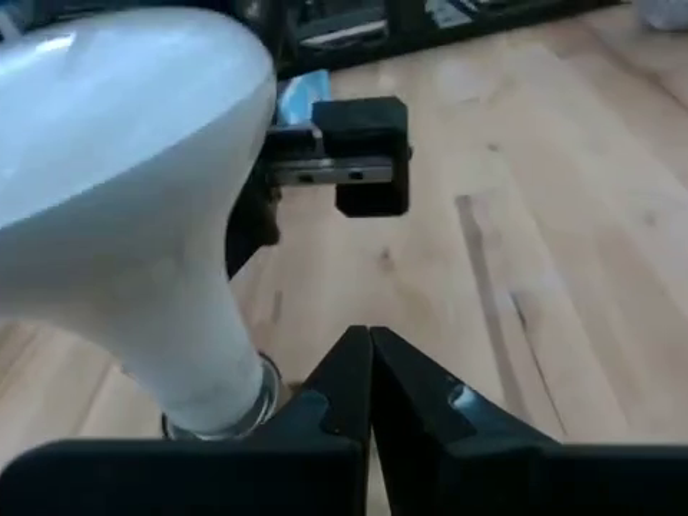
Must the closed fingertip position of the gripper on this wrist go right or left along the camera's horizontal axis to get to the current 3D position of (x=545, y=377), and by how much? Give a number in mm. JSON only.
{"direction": "right", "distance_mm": 84}

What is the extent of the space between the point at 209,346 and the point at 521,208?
0.249 meters

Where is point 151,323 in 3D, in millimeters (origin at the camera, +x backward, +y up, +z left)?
(-94, -14, 40)

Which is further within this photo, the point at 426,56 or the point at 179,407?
the point at 426,56

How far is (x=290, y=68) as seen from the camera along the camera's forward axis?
0.597m

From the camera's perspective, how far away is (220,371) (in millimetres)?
120

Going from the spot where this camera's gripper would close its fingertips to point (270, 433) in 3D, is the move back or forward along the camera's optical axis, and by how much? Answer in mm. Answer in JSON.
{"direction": "back", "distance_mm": 51}

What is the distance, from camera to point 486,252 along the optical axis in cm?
28.0

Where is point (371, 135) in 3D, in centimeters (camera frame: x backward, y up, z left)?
(-16.0, 4.2, -0.9)

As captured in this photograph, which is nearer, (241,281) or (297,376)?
(297,376)

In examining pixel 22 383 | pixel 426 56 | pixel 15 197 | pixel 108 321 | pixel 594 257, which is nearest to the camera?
pixel 15 197

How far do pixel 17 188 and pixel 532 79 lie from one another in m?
0.473

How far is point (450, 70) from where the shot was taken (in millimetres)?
506

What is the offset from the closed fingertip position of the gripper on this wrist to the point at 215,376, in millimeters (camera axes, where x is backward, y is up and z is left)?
(-9, -11, 39)

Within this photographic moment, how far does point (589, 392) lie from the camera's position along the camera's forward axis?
20.1 cm

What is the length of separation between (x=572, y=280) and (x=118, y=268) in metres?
0.236

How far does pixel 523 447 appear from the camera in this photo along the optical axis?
41 mm

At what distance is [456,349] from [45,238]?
20.2 cm

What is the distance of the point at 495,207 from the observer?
311mm

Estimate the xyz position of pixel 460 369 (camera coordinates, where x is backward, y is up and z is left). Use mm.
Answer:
(-224, -53, -56)

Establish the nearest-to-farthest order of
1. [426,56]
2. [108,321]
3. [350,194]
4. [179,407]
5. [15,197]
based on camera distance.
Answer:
[15,197]
[108,321]
[179,407]
[350,194]
[426,56]

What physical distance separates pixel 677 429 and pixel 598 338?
0.048 meters

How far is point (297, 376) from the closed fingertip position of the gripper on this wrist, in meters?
0.142

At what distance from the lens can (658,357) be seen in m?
0.206

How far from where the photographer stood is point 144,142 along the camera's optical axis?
0.067m

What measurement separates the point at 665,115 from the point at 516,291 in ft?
0.693

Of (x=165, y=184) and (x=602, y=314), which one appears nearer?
(x=165, y=184)
